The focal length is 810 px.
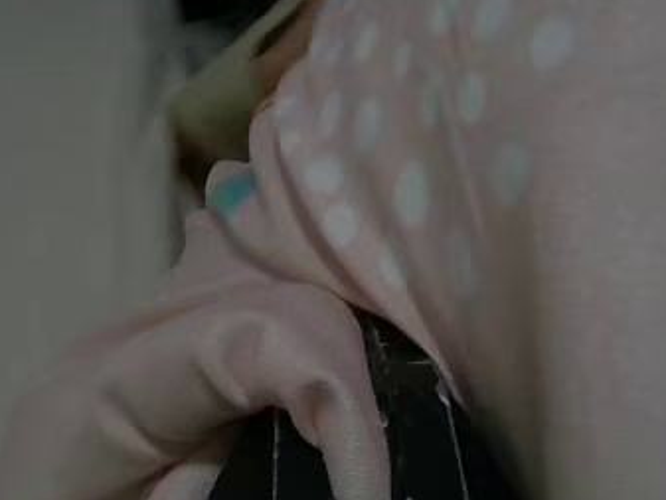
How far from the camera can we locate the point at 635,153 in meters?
0.08

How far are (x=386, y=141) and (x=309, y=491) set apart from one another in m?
0.06

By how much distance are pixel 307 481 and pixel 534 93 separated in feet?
0.15

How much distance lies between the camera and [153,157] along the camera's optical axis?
725 millimetres

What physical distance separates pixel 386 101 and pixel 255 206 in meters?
0.02

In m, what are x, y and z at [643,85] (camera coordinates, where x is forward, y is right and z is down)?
(0.080, 0.030, -0.016)

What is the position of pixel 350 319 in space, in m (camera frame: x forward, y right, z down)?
(0.100, 0.002, 0.009)

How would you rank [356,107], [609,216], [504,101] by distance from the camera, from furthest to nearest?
[356,107], [504,101], [609,216]

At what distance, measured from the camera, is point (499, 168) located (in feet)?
0.29

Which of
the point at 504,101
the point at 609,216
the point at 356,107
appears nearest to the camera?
the point at 609,216

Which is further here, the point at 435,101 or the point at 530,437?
the point at 435,101

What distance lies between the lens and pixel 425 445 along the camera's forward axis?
0.08 metres

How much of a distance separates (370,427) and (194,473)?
27mm

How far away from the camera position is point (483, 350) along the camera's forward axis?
8.7cm

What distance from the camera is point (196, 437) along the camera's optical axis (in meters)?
0.09

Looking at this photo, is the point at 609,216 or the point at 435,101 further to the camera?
the point at 435,101

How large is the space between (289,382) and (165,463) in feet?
0.08

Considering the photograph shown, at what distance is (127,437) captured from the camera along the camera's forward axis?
0.311 ft

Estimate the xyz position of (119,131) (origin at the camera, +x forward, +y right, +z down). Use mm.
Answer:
(709, -189, -104)

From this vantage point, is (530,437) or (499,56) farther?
(499,56)

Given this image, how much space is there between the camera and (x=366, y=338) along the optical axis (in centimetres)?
9.7

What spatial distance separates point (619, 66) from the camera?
83 mm
